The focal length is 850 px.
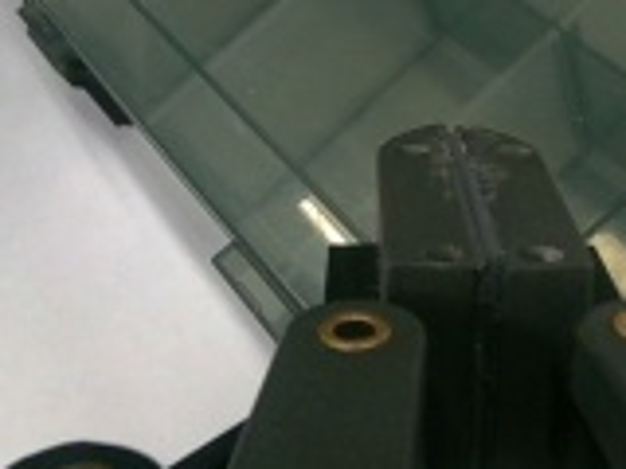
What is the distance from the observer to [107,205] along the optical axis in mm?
221

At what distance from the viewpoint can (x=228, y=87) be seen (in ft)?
0.56

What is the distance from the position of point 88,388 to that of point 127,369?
0.01 metres

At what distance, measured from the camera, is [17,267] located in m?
0.22

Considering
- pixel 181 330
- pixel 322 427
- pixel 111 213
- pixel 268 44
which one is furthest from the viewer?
pixel 111 213

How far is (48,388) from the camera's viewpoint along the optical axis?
0.20 metres

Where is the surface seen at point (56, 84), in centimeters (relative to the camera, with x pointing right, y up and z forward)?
(-7.2, 4.3, 24.9)

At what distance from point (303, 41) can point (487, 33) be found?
38mm

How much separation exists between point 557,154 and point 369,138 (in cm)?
4.8

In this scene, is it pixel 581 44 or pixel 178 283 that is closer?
pixel 581 44

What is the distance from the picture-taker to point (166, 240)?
209 millimetres

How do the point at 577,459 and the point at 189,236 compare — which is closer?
the point at 577,459

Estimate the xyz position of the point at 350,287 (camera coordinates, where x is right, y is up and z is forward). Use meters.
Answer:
(0.004, -0.006, 0.092)

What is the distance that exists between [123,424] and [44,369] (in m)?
0.03

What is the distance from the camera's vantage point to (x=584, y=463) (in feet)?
0.24

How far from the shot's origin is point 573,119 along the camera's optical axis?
162mm

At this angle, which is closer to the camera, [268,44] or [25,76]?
[268,44]

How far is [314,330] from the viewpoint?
74 millimetres

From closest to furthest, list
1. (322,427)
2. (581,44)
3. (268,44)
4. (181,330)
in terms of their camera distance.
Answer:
(322,427) < (581,44) < (268,44) < (181,330)

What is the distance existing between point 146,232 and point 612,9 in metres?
0.12

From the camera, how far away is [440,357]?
3.14 inches

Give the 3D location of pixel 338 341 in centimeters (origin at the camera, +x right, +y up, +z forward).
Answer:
(0.2, -0.9, 7.2)

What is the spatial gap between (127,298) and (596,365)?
0.15 metres
